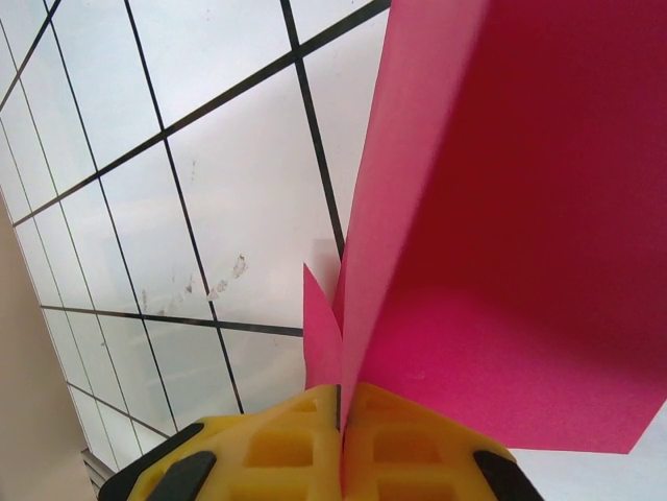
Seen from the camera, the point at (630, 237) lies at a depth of 9 cm.
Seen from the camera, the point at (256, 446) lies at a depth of 7 cm.
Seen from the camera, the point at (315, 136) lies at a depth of 14 cm.
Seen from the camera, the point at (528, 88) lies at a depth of 9 cm.
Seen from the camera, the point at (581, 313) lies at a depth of 10 cm.
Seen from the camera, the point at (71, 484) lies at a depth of 55 cm.
